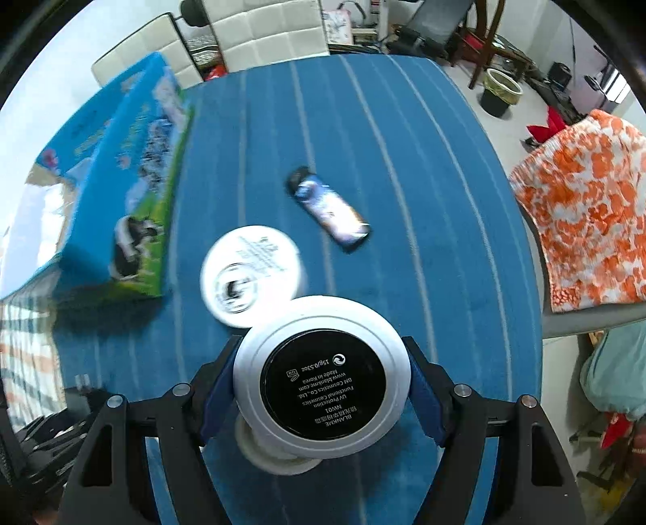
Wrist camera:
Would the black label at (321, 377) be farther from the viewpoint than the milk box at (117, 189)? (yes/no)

no

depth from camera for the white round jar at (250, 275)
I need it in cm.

15.3

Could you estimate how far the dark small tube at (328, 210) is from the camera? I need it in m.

0.186

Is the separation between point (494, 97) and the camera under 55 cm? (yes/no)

no

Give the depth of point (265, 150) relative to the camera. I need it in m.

0.214

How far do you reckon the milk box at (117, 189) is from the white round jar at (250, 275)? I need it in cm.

12.5

